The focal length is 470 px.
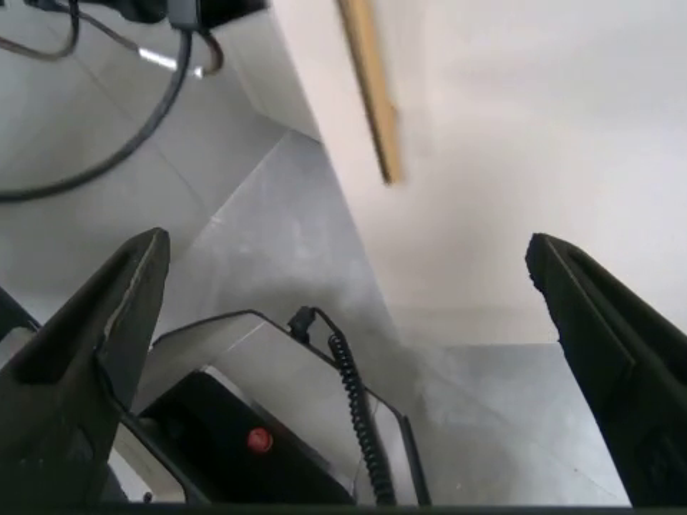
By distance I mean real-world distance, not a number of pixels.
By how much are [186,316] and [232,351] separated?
360 mm

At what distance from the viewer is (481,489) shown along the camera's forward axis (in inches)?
26.05

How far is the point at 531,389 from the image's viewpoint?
0.695m

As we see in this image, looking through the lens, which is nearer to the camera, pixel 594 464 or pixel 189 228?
pixel 594 464

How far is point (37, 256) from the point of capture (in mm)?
716

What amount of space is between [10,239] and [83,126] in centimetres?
20.3

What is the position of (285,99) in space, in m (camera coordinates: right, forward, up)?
(-0.102, 0.808, 0.276)

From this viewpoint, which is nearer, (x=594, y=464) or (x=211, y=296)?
(x=594, y=464)

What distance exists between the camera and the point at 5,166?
0.613 meters

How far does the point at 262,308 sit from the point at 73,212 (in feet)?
1.174

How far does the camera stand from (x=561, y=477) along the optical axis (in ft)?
2.110

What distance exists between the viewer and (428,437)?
70.5cm

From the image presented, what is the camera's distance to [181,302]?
925 millimetres

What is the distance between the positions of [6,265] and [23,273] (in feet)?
0.102

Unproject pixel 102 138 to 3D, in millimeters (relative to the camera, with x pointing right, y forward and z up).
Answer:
(-374, 699, 185)

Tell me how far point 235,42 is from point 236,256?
392mm

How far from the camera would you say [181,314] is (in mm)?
916

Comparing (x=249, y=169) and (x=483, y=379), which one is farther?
(x=249, y=169)

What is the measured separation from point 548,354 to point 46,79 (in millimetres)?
805

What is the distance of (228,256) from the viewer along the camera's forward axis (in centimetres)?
92.8

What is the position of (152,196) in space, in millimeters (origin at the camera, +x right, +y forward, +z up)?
(-349, 831, 111)
